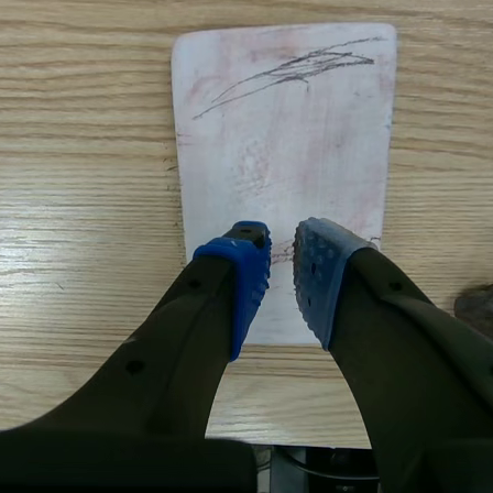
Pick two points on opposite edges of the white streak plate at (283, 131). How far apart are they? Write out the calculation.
True size ≈ 9.4 cm
Edges: (283, 26), (283, 343)
Apparent size = 343 - 26 = 317 px
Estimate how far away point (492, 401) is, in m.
0.069
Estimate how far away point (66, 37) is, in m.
0.123
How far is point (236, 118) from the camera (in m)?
0.114
